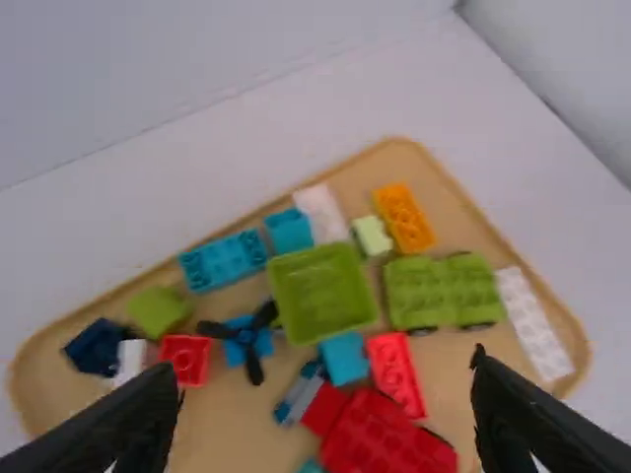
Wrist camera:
### Test item: indicate whether the orange brick at [406, 222] is located left or right of the gripper.
right

### sideways move needed to align with the small pale green brick at [369, 227]?
1.4 inches right

